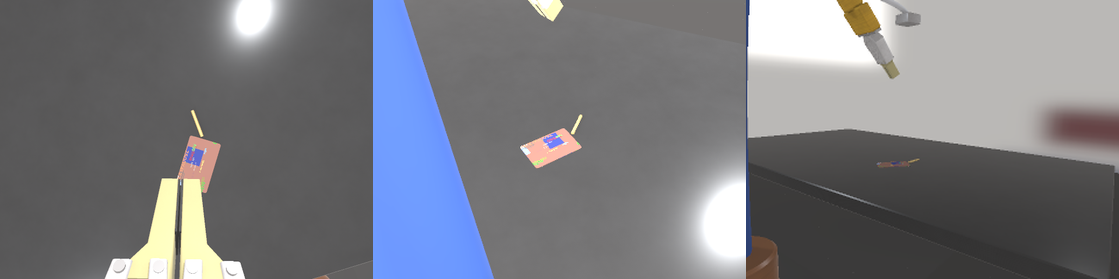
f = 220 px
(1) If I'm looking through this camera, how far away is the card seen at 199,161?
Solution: 36.5 centimeters.
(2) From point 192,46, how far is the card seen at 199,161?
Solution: 19.6 centimeters.
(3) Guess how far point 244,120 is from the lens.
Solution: 36.3 centimeters.
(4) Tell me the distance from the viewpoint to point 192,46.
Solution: 37.2 centimeters.
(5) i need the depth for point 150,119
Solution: 37.4 centimeters.
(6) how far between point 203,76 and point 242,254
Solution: 30.4 centimeters.
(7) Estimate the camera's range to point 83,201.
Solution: 37.8 centimeters.
